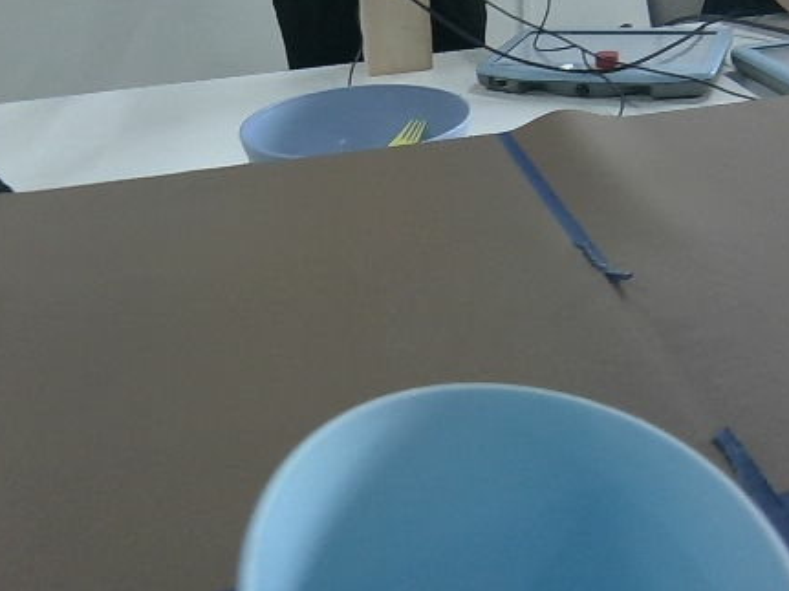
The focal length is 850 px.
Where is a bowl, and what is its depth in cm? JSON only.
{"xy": [345, 119], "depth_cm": 79.4}
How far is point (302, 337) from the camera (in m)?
0.41
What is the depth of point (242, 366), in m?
0.39
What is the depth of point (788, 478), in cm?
29.8
